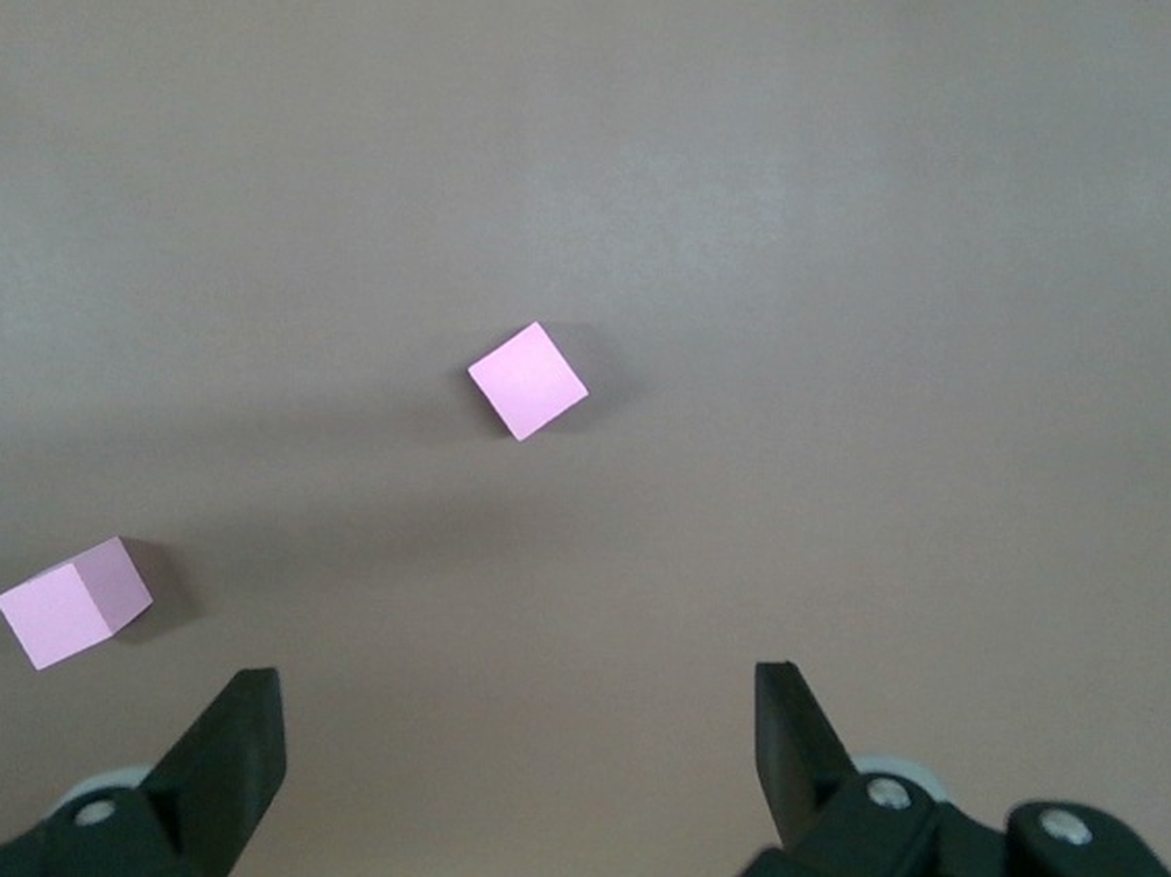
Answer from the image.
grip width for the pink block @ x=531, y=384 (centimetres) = 5.9
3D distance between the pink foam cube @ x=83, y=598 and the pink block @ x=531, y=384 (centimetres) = 34.6
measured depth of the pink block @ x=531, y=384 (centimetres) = 56.1
